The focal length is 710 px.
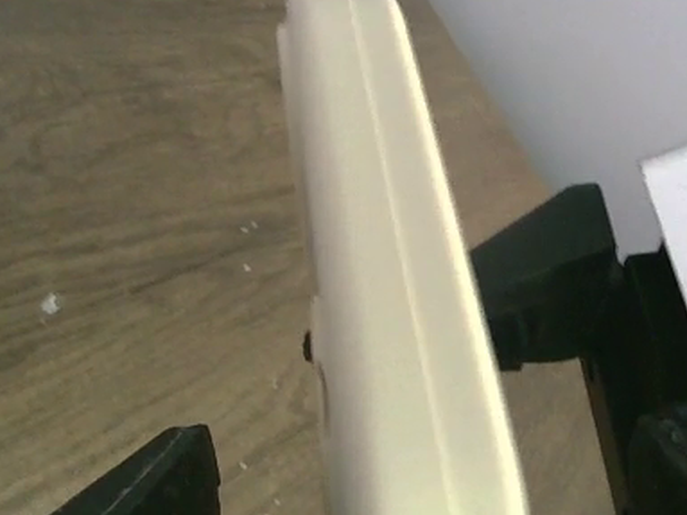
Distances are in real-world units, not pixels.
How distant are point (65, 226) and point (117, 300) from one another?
4.4 cm

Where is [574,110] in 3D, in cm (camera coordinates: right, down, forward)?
(22.9, -14.6, 67.0)

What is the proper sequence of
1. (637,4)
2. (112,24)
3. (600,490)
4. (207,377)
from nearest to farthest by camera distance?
(207,377) → (112,24) → (600,490) → (637,4)

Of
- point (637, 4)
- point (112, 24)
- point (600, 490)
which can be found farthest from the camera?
point (637, 4)

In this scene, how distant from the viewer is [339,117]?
0.261ft

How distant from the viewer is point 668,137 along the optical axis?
2.035 ft

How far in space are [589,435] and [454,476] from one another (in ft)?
1.689

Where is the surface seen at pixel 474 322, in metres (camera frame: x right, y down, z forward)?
(0.013, 0.006, 0.070)

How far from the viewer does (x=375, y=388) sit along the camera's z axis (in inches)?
2.65

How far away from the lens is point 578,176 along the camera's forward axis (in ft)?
2.248

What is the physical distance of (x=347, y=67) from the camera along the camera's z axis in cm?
8.3

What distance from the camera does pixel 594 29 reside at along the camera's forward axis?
0.635 m

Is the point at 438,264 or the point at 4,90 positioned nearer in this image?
the point at 438,264

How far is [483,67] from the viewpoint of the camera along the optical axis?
0.718 meters

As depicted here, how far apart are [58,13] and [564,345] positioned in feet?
1.171

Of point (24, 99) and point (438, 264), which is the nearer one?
point (438, 264)

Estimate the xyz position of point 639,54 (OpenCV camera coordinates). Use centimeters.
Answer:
(27.5, -18.8, 61.6)

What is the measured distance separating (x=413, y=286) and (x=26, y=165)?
1.087 feet

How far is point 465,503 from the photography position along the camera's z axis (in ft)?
0.207

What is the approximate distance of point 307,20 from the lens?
0.283 feet

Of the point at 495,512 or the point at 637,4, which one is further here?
the point at 637,4

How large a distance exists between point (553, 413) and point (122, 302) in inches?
12.73
